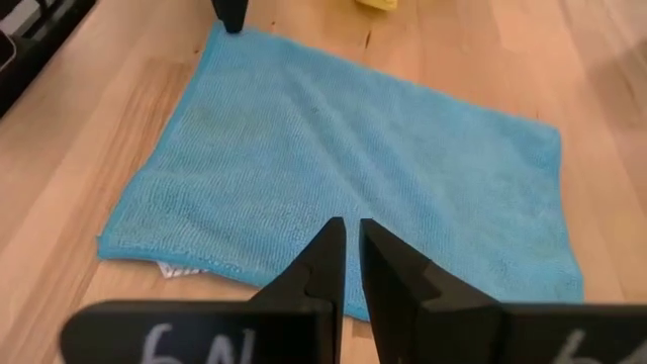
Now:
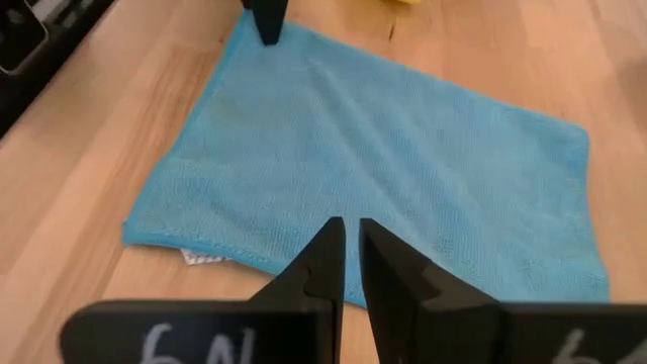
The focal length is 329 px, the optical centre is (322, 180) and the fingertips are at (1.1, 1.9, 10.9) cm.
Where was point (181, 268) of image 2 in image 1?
[158, 281]
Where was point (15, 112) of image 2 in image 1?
out of view
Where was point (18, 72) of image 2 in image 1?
out of view
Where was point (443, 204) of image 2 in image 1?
[420, 209]
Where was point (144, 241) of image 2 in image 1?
[119, 254]
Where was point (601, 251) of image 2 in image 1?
[574, 250]
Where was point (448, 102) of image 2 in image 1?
[424, 107]
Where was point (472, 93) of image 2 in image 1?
[448, 97]
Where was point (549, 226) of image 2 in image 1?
[524, 227]
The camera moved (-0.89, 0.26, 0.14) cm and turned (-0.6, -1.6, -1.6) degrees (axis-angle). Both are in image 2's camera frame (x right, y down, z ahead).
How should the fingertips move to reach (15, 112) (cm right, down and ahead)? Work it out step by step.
Same point in image 1: out of view, so can't triangulate
Depth by eye ≈ 20.1 cm
Right of the camera ≈ -19.0 cm
Down from the camera ≈ -4.2 cm
Offset = (right, down, depth) − fingertips = (-19.0, -4.2, 20.1) − (1.1, 1.9, 10.9) = (-20.1, -6.1, 9.2) cm
Would closing now pinch that exact spot? no
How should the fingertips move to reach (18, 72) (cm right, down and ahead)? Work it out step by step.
Same point in image 1: out of view, so can't triangulate
Depth by eye ≈ 19.8 cm
Right of the camera ≈ -18.5 cm
Down from the camera ≈ -6.6 cm
Offset = (right, down, depth) − fingertips = (-18.5, -6.6, 19.8) − (1.1, 1.9, 10.9) = (-19.6, -8.5, 8.9) cm
Would closing now pinch that exact spot? no
